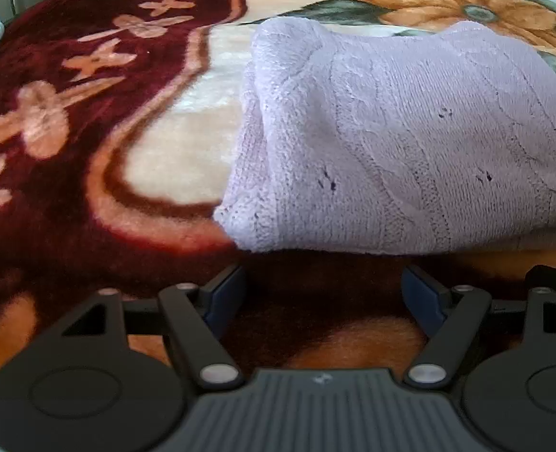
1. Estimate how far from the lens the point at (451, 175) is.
13.8 centimetres.
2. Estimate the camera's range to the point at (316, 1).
50.4 centimetres.
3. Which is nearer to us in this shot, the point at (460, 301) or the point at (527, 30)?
The point at (460, 301).
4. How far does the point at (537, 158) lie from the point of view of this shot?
13.2 centimetres.
